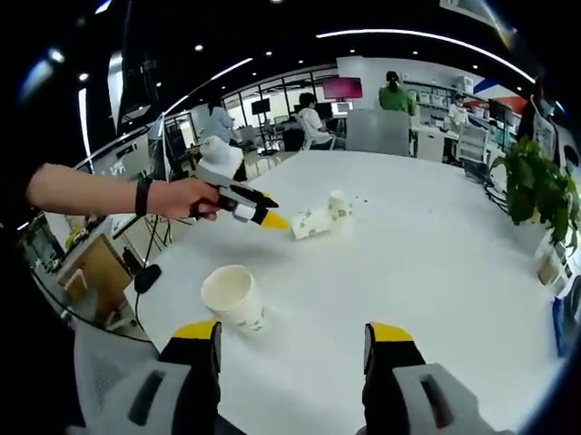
### What's farther from the viewpoint: the spot at pixel (431, 356) or the spot at pixel (400, 189)?
[1] the spot at pixel (400, 189)
[2] the spot at pixel (431, 356)
1

### What's farther from the viewpoint: the spot at pixel (239, 104) or the spot at pixel (165, 169)?
[1] the spot at pixel (165, 169)
[2] the spot at pixel (239, 104)
2

### What's farther from the viewpoint: the spot at pixel (401, 132) or the spot at pixel (310, 85)?
[1] the spot at pixel (401, 132)
[2] the spot at pixel (310, 85)
2

### Between the spot at pixel (165, 169) and the spot at pixel (400, 189), what's the distance?
[1] 34.3 centimetres
[2] 75.5 centimetres
2

### Using depth, how far is the spot at pixel (431, 356) from the spot at pixel (239, 104)?
[1] 331.8 centimetres
[2] 655.3 centimetres
2

### I want to know how far the spot at pixel (358, 106) is from the camera.
[1] 549.6 centimetres
[2] 374.8 centimetres
2

